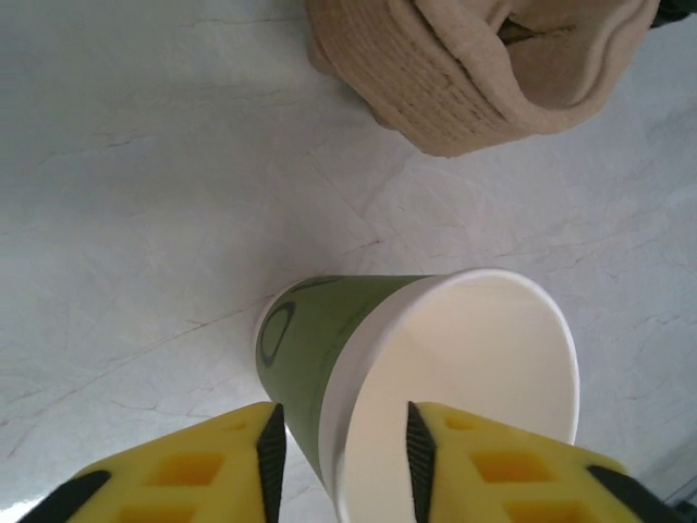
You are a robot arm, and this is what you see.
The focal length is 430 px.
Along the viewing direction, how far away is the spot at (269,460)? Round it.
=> 8 cm.
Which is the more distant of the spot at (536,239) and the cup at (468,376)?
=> The spot at (536,239).
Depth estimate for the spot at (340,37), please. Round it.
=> 14 cm.
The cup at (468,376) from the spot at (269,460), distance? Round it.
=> 11 cm.
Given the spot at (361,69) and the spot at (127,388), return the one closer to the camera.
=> The spot at (361,69).
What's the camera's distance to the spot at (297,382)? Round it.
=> 13 cm.
